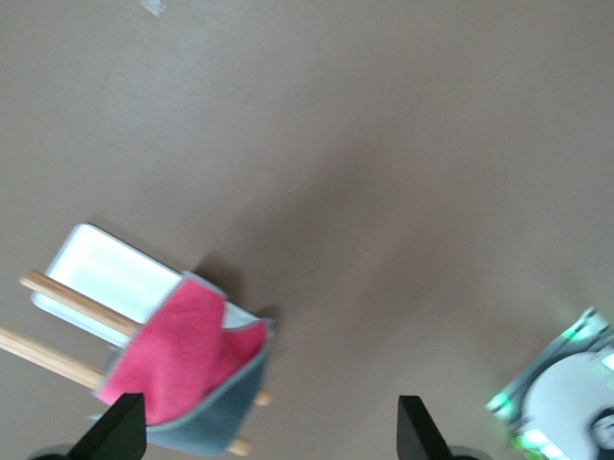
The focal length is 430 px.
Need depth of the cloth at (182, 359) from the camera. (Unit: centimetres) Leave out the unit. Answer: 36.4
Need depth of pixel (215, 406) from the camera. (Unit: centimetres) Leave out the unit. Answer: 36.7
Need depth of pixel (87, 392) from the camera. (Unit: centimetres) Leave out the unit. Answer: 48.3
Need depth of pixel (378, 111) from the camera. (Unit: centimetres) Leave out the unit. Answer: 46.2
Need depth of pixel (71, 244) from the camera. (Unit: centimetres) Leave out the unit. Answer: 43.8
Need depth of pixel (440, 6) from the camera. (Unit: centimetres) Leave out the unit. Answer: 44.6
